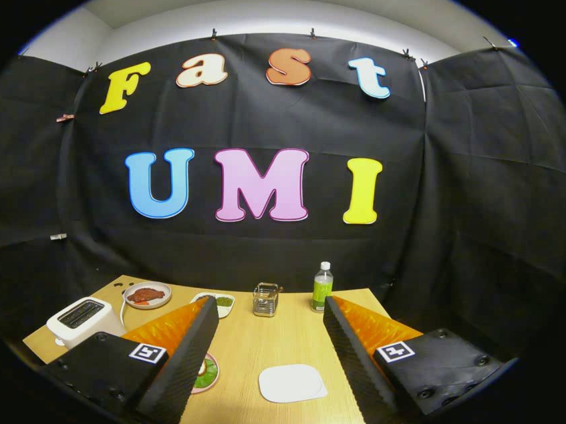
Is it more than 50 cm from the camera to pixel (x=91, y=199)?
1: Yes
2: No
=> 1
Is it more than 50 cm from the camera to pixel (x=332, y=152)?
1: No
2: Yes
=> 2
Is it more than 100 cm from the camera to the green-labelled bottle at pixel (x=323, y=287)?
1: No
2: Yes
=> 1
